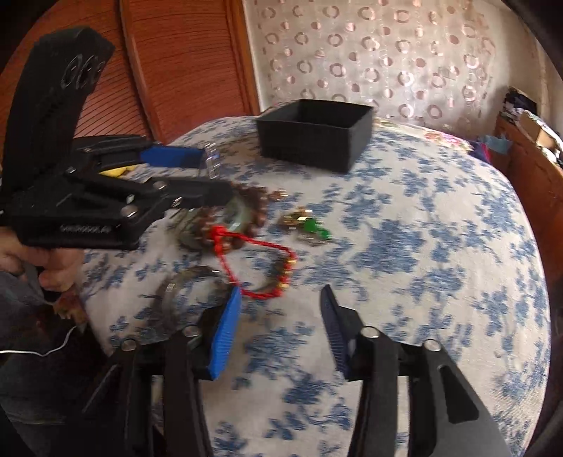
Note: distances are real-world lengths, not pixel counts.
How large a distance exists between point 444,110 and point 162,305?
2.28 m

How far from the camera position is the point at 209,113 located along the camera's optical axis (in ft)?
3.39

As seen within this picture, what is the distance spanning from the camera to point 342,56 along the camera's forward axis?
140.0cm

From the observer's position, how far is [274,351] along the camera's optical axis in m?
0.12

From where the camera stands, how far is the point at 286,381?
0.11 meters

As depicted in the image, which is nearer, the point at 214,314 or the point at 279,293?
the point at 214,314

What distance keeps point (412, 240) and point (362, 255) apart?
0.05m

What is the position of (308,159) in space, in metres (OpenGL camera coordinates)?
(0.034, 0.095, -0.250)

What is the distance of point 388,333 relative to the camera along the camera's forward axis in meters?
0.12

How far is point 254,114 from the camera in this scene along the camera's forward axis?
1374 millimetres

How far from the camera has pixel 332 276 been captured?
0.15 m

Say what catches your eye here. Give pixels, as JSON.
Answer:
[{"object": "red cord bracelet", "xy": [274, 271]}, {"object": "wooden headboard", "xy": [176, 63]}, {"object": "metal bangle", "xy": [187, 292]}]

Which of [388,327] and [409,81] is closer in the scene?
[388,327]

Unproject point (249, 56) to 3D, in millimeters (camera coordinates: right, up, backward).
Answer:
(-327, 1899, -1672)

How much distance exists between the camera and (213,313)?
9.0 cm

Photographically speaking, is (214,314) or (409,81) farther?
(409,81)

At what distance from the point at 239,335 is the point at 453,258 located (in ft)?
0.60

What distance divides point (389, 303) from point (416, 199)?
0.13 meters
